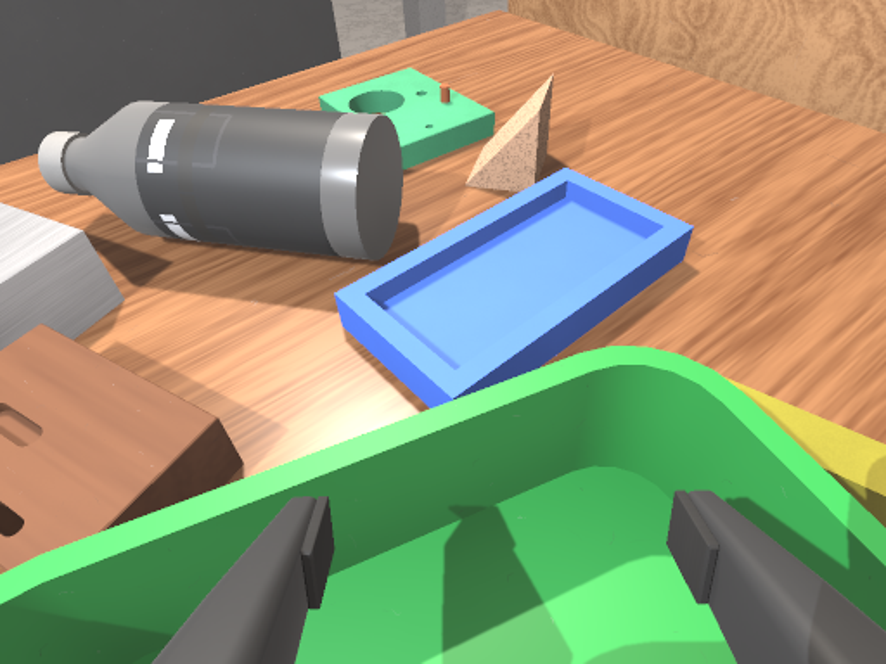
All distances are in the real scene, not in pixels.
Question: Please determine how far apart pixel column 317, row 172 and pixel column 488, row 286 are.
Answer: 3.2 inches

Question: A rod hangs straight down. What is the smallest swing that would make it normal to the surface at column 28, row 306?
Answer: 90 degrees

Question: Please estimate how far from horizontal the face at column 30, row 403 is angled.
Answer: 1 degree

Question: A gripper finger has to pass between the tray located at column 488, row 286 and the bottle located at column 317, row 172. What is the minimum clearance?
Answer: 0.5 inches

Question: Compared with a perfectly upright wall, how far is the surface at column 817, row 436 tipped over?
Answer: 90 degrees

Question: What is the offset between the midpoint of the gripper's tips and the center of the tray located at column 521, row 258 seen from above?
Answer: 5.2 inches

